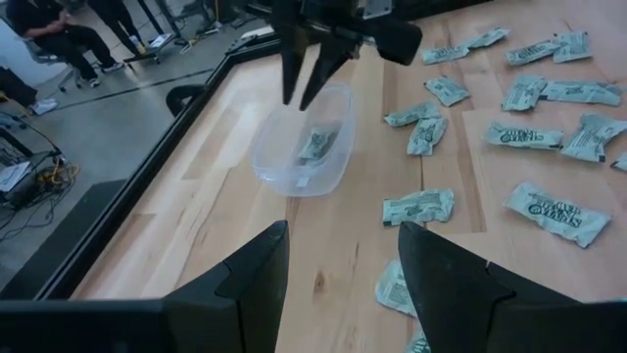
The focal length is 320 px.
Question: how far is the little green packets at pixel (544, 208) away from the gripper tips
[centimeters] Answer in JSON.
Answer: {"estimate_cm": 20.0}

